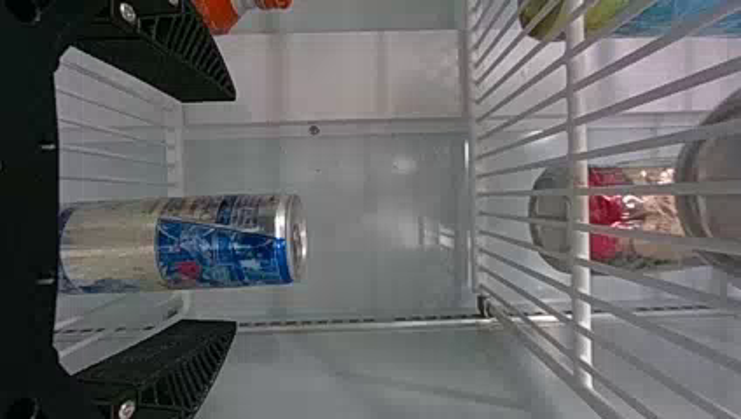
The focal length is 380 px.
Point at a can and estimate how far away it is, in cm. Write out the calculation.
Position in the image: (196, 241)
Endpoints: (180, 197), (184, 288)
Apparent size = sqrt((184 - 180)^2 + (288 - 197)^2) = 91 px
Real size ≈ 4.9 cm
Depth = focal length * real size / apparent size = 380 * 4.9 / 91 = 20.5 cm
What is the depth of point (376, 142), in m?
0.361
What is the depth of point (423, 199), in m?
0.363
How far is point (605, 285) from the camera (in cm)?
39.1
